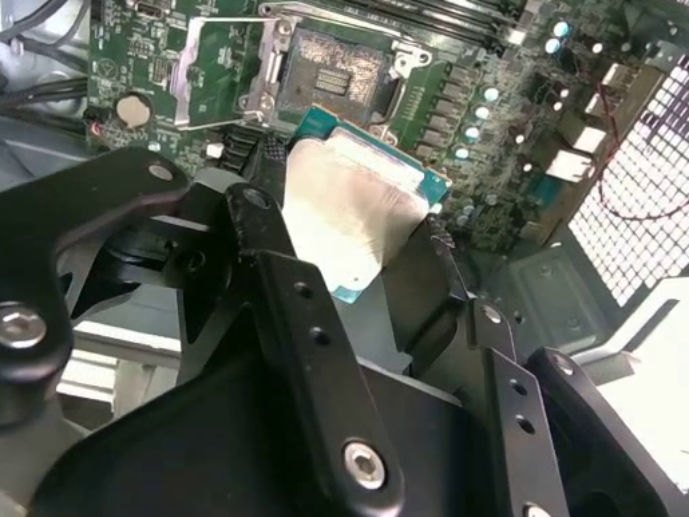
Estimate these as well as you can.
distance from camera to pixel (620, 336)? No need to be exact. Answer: Estimated at 10 in.
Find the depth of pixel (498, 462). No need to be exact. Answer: Somewhere near 3 in.
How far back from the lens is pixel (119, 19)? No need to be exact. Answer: Close to 11 in.
